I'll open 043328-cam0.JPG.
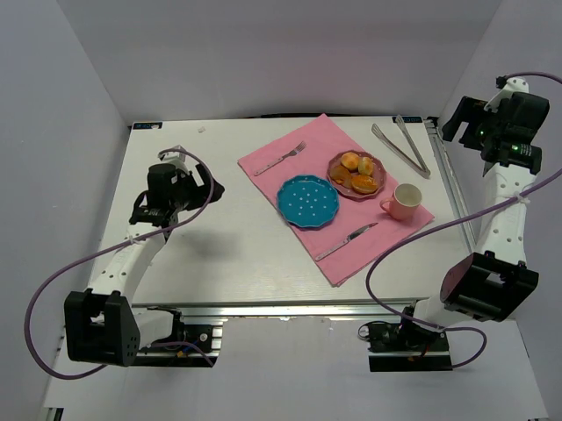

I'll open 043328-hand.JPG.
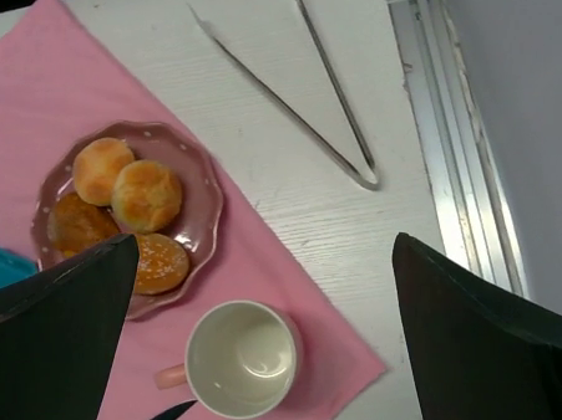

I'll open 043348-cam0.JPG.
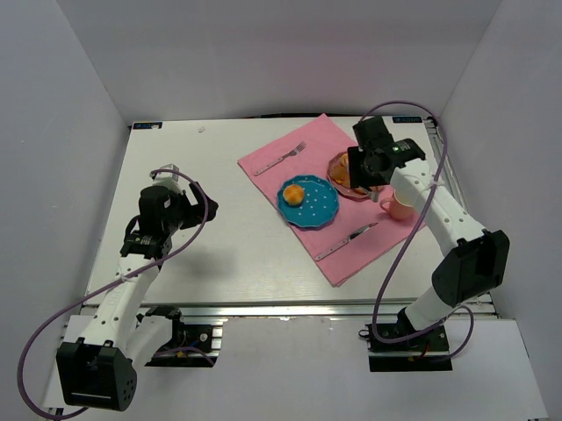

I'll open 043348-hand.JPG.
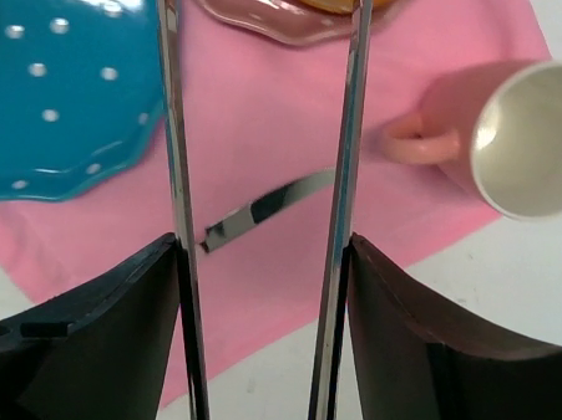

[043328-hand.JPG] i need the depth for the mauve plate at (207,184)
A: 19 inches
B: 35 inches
A
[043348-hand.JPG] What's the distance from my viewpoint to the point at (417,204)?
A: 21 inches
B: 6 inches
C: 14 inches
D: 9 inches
C
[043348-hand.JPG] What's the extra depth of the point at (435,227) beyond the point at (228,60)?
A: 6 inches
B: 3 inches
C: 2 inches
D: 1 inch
C
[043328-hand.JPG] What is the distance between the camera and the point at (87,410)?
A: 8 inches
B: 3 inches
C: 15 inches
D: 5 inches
D
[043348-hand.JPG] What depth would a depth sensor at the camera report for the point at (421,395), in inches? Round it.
3 inches.
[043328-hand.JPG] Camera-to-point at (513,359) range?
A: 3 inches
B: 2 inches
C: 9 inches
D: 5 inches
A
